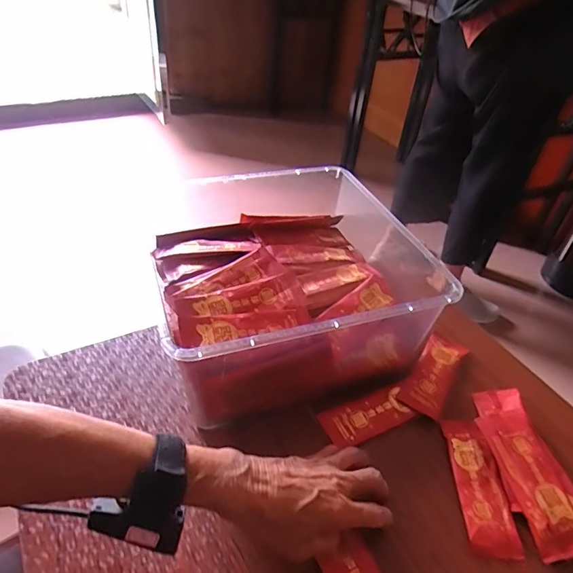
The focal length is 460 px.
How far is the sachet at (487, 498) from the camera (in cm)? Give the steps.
Endpoints: (458, 420), (501, 559)
Real size: about 14.3 cm
Apparent size = sqrt((501 - 458)^2 + (559 - 420)^2) = 145 px
Distance = focal length * real size / apparent size = 460 * 14.3 / 145 = 45.4 cm
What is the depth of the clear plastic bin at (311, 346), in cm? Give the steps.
Endpoints: (158, 294), (461, 294)
Real size: about 36.7 cm
Apparent size = 461 - 158 = 303 px
Distance = focal length * real size / apparent size = 460 * 36.7 / 303 = 55.7 cm
